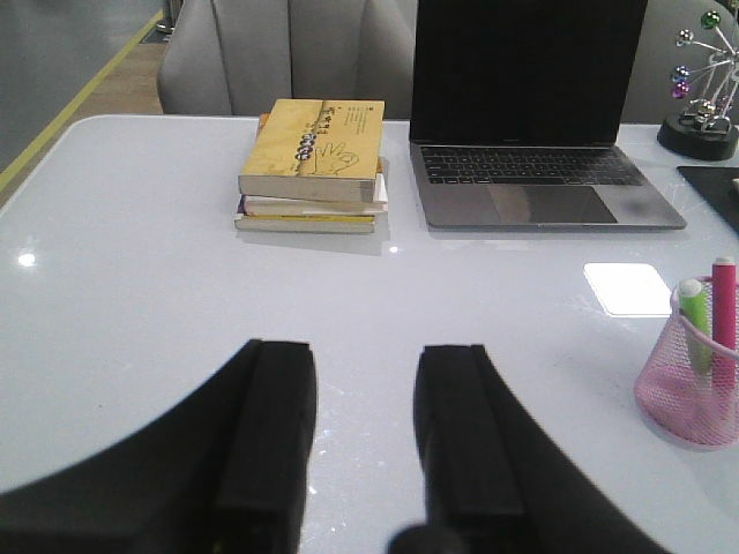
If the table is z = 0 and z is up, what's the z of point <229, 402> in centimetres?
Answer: 28.7 centimetres.
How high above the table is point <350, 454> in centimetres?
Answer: 0.0 centimetres.
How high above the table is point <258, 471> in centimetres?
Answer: 28.9 centimetres.
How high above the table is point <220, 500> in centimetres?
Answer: 28.9 centimetres.
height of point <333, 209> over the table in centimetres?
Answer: 2.8 centimetres.
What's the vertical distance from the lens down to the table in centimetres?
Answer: 36.0 centimetres.
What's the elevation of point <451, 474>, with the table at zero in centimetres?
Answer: 29.1 centimetres.
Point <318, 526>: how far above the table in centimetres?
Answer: 0.0 centimetres.
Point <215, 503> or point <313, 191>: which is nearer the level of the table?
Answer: Point <313, 191>.
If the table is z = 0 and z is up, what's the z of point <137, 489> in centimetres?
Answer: 29.8 centimetres.
